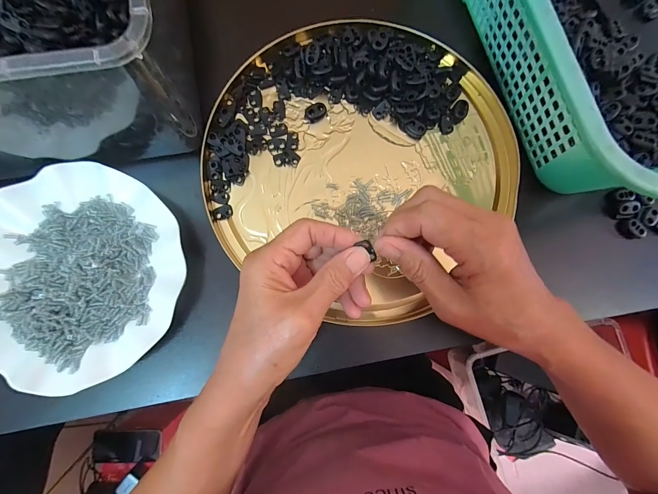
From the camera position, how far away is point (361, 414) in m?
0.35

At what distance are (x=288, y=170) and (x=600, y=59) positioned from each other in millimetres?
309

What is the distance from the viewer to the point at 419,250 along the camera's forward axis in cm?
19.1

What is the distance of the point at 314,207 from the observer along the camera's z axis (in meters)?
0.29

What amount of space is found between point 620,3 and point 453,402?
0.53m

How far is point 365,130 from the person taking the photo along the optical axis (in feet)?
0.98

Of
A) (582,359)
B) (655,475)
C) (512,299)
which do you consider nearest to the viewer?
(512,299)

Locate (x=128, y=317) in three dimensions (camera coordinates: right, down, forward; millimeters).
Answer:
(-171, 60, 256)

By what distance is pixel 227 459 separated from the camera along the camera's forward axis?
217 mm

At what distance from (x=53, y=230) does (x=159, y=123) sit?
135 mm

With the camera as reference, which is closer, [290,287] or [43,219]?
[290,287]

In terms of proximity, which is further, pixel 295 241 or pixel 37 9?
pixel 37 9

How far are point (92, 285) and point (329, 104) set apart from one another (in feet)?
0.90

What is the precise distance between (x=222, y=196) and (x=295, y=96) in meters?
0.13

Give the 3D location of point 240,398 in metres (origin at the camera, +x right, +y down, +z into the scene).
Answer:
(-0.055, 0.093, 0.184)

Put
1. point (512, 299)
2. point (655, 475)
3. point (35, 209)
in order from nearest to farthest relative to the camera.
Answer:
point (512, 299) → point (655, 475) → point (35, 209)

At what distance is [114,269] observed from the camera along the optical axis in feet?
0.86

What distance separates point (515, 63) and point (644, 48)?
14.4 centimetres

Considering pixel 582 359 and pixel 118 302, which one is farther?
pixel 118 302

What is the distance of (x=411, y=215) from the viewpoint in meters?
0.18

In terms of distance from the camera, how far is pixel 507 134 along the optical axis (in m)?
0.30

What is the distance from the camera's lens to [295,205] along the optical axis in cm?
28.8

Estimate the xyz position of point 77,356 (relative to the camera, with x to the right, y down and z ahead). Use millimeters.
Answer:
(-209, 91, 248)
